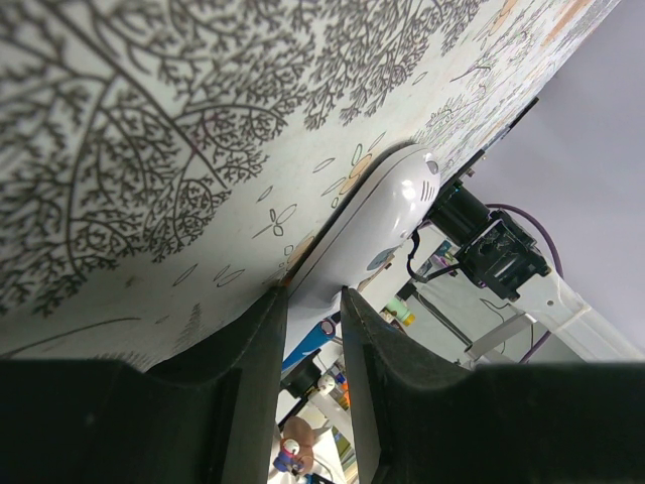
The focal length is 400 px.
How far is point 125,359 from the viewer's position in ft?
0.27

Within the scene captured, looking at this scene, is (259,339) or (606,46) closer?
(259,339)

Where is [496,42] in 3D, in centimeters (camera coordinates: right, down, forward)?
(6.0, -6.7, 12.9)

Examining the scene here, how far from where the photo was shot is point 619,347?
17.68 inches

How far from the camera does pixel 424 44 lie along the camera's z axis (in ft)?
0.27

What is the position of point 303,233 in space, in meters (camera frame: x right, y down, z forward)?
(-0.003, -0.004, 0.121)

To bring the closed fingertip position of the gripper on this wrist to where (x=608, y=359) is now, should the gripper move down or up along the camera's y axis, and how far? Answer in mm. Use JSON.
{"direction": "down", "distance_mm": 114}

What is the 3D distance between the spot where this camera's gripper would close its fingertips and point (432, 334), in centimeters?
330.6

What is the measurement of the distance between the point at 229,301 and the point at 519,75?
236 millimetres

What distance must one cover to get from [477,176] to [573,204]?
0.18m

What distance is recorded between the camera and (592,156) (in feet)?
2.06

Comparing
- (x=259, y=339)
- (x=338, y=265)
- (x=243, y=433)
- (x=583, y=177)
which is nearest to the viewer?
(x=243, y=433)

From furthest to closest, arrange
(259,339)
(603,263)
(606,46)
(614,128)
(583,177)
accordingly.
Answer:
(603,263)
(583,177)
(614,128)
(606,46)
(259,339)

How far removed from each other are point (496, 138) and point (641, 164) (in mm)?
214

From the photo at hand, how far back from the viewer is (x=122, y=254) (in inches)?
2.07

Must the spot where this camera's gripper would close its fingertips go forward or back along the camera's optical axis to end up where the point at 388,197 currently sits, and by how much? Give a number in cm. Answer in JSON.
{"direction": "back", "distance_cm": 2.7}

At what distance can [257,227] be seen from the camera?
85 mm

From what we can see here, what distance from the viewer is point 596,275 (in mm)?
716

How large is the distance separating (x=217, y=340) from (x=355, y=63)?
0.06 meters

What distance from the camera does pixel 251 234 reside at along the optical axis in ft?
0.28

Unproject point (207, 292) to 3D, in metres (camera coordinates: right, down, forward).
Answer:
(-0.025, 0.011, 0.091)

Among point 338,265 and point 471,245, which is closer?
point 338,265

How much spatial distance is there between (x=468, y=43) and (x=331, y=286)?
0.09m

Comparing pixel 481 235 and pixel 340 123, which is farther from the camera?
pixel 481 235

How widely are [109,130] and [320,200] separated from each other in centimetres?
7.5

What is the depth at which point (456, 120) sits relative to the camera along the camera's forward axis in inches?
7.33

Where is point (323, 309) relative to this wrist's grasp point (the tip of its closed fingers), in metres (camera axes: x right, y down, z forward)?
(0.005, 0.007, 0.005)
